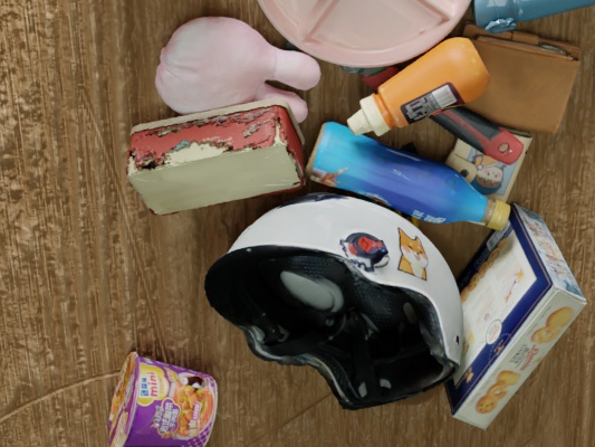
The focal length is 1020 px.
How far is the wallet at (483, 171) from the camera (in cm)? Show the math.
Endpoints: (522, 133), (487, 196)
Actual size ≈ 8.0 cm
Size in pixels = √((522 − 487)² + (196 − 133)²) = 72 px
Depth = focal length × actual size / size in pixels = 1020 × 8.0 / 72 = 113.3 cm
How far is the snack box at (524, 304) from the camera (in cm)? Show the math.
Endpoints: (558, 247), (445, 390)
Actual size ≈ 19.6 cm
Size in pixels = √((558 − 445)² + (390 − 247)²) = 182 px
Depth = focal length × actual size / size in pixels = 1020 × 19.6 / 182 = 109.8 cm
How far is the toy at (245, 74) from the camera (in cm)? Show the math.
Endpoints: (159, 61), (321, 76)
Actual size ≈ 16.5 cm
Size in pixels = √((321 − 159)² + (76 − 61)²) = 163 px
Depth = focal length × actual size / size in pixels = 1020 × 16.5 / 163 = 103.3 cm
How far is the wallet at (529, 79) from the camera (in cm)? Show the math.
Endpoints: (478, 53), (581, 53)
Actual size ≈ 10.9 cm
Size in pixels = 581 − 478 = 103 px
Depth = focal length × actual size / size in pixels = 1020 × 10.9 / 103 = 107.9 cm
